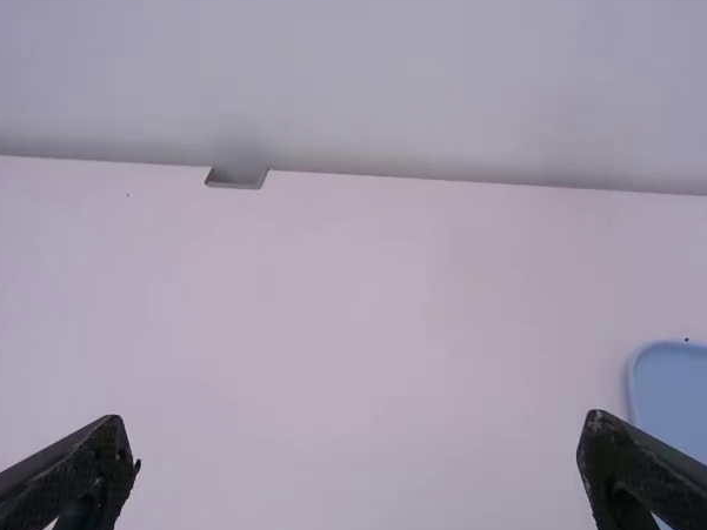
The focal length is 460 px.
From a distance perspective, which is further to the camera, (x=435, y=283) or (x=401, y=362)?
(x=435, y=283)

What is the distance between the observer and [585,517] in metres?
0.276

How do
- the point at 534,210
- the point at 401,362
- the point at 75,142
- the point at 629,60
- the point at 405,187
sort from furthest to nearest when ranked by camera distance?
the point at 75,142 > the point at 405,187 > the point at 534,210 > the point at 629,60 > the point at 401,362

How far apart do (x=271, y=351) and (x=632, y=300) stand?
291 mm

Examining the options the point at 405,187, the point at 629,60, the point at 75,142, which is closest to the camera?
the point at 629,60

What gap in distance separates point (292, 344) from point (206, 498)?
0.399ft

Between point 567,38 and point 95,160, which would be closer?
point 567,38

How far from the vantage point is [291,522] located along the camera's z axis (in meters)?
0.286

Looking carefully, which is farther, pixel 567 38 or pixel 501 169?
pixel 501 169

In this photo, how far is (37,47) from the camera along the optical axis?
454 millimetres

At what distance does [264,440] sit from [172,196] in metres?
0.283

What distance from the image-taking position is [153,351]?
0.369m

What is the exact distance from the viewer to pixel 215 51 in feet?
1.403

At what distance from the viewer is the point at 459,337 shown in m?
0.358

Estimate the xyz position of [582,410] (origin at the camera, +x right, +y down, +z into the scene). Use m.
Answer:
(0.158, 0.101, 0.316)

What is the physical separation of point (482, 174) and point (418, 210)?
9.4 cm

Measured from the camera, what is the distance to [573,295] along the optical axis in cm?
37.5

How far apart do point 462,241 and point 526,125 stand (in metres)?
0.130

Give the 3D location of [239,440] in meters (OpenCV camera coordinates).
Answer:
(-0.080, 0.123, 0.320)

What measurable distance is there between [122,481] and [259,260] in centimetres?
33.4

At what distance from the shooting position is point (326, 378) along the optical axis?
1.128ft

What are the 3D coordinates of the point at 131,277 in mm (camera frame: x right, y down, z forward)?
(-203, 12, 418)

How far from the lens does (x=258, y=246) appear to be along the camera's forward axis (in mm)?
431
